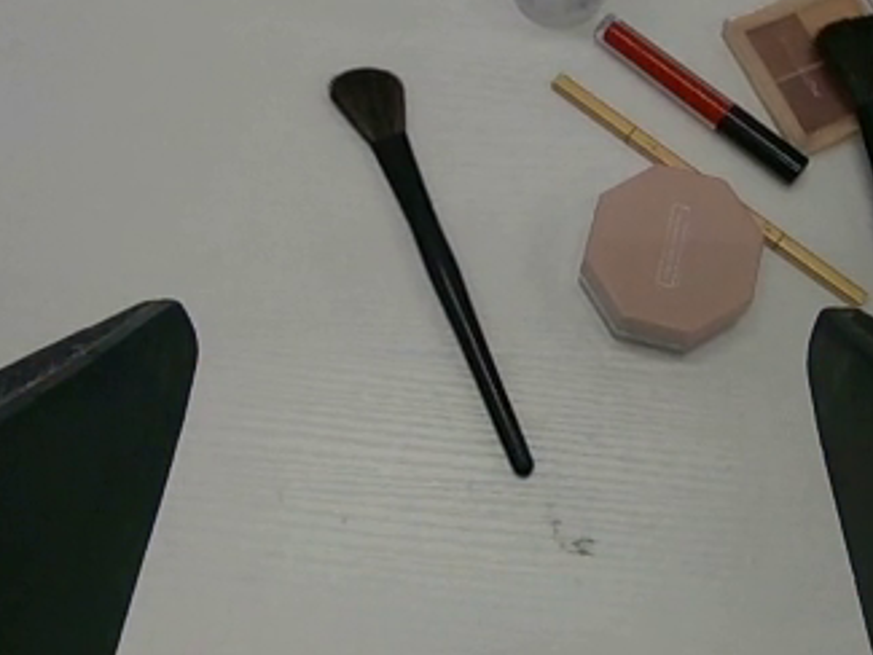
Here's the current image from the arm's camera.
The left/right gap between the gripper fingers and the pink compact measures 5.3 cm to the right.
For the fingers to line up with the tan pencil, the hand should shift 1.5 cm to the right.
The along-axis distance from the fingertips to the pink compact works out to 15.1 cm.
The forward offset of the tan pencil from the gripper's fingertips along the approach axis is 23.2 cm.
